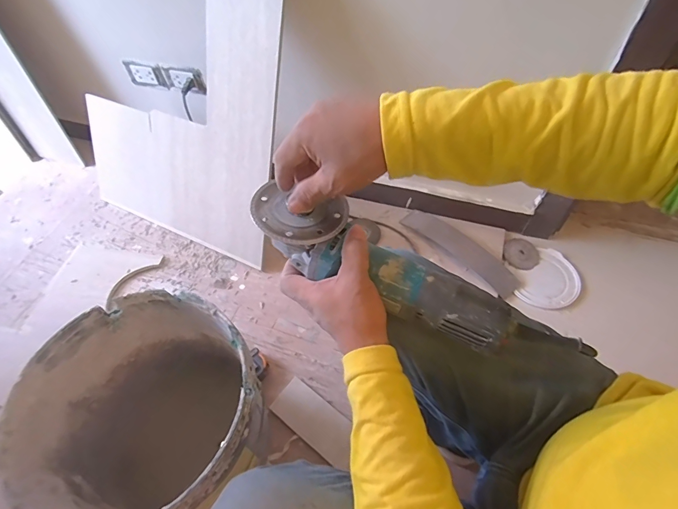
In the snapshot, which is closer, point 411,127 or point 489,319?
point 411,127

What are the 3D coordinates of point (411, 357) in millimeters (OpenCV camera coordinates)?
(81, 115, 426)

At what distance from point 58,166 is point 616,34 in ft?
5.113

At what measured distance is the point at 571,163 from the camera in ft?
0.960

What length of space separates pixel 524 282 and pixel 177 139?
915mm

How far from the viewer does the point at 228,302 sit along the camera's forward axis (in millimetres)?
935

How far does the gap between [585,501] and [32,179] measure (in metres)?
1.573

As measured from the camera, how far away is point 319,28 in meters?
0.771

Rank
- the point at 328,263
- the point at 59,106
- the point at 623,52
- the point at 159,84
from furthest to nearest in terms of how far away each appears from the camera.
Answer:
the point at 59,106
the point at 159,84
the point at 623,52
the point at 328,263

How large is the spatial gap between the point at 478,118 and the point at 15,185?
149.6 cm

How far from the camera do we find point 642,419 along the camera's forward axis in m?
0.263

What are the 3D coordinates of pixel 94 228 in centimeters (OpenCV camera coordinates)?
(-71.6, -7.6, 111.3)

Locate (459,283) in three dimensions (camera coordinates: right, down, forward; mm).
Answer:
(119, 28, 376)

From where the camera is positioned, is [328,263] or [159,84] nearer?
[328,263]

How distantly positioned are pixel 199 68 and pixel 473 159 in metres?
0.909

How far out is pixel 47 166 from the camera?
127.6 cm

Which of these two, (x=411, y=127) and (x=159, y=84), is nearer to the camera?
(x=411, y=127)

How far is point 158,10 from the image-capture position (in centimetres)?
91.1

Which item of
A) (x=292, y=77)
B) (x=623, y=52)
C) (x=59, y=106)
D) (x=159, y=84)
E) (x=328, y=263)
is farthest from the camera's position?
(x=59, y=106)

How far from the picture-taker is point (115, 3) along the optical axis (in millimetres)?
921

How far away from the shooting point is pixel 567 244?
97.2 centimetres

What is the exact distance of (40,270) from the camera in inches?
40.46

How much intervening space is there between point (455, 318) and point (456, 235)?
0.652 metres
